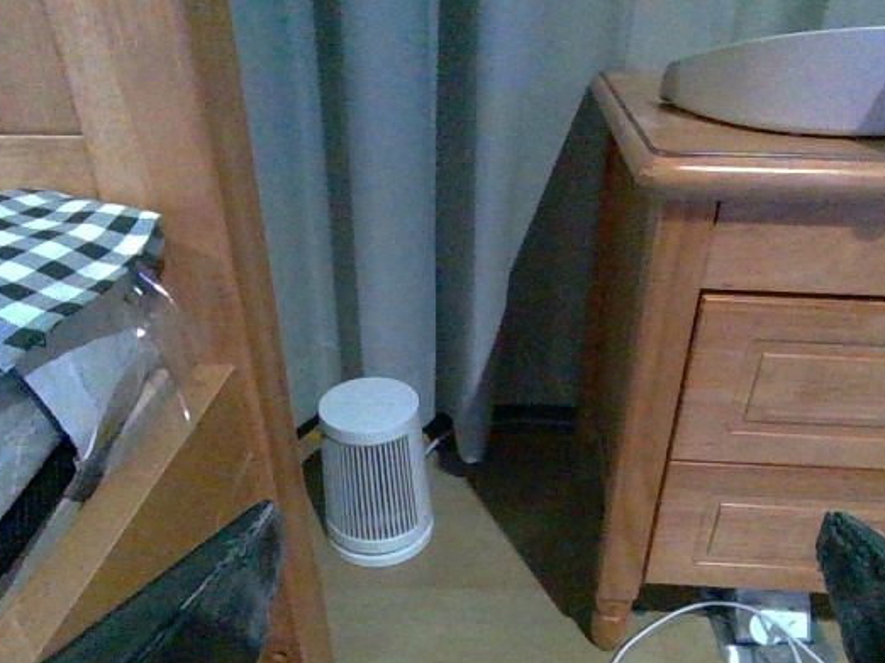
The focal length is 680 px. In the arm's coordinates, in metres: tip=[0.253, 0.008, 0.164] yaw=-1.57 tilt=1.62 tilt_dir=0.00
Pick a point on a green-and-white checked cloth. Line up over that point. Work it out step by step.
Green-and-white checked cloth: at (33, 261)
Spot straight below the gripper: below the image
Error right in the image ≈ -0.205 m
Error up in the image ≈ 0.205 m
Image right, in the arm's axes = (cos(yaw), sin(yaw)) = (cos(-1.57), sin(-1.57)) = (0.001, -1.000)
Image up, in the arm's axes = (-sin(yaw), cos(yaw)) = (1.000, 0.001)
Move = error right · image right + error up · image up = -0.205 · (0.001, -1.000) + 0.205 · (1.000, 0.001) = (0.205, 0.205) m
Goal = tip + move = (0.253, 0.008) + (0.205, 0.205) = (0.458, 0.213) m
Length of the move = √(0.205² + 0.205²) = 0.290 m
Lined up before the move (within 0.02 m)? 0.290 ≥ 0.02, so no
